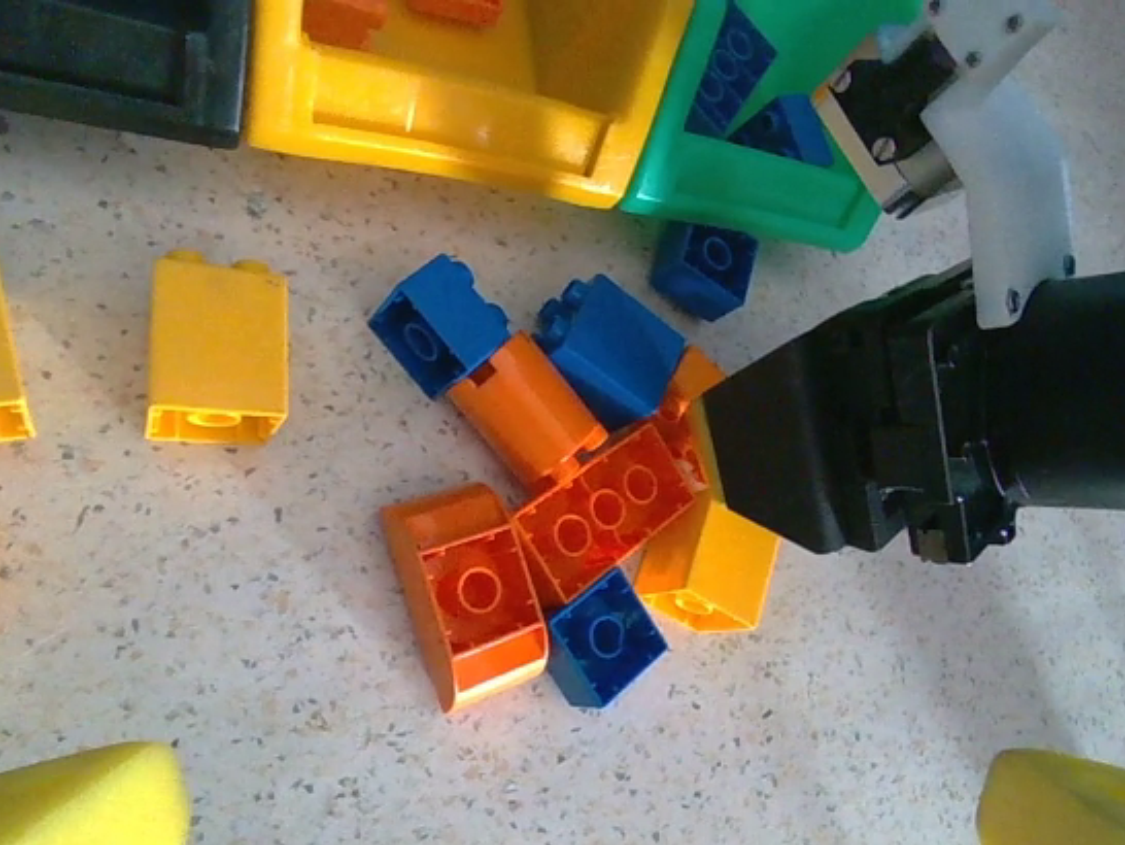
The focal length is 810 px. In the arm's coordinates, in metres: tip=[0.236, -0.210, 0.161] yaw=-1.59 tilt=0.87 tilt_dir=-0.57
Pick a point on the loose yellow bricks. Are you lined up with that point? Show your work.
Loose yellow bricks: pixel (219, 351)
Where the gripper would land if lowered straight down: (293, 731)
Gap right in the image ≈ -0.032 m
Gap up in the image ≈ 0.091 m
Image right, in the arm's axes = (cos(yaw), sin(yaw)) = (cos(-1.59), sin(-1.59)) = (-0.019, -1.000)
Image up, in the arm's axes = (-sin(yaw), cos(yaw)) = (1.000, -0.019)
Move = gap right × image right + gap up × image up = -0.032 × (-0.019, -1.000) + 0.091 × (1.000, -0.019) = (0.092, 0.030) m
Goal = tip + move = (0.236, -0.210) + (0.092, 0.030) = (0.328, -0.180) m
Length of the move = √(0.092² + 0.030²) = 0.097 m
Lined up (within 0.02 m)? 0.097 ≥ 0.02, so no
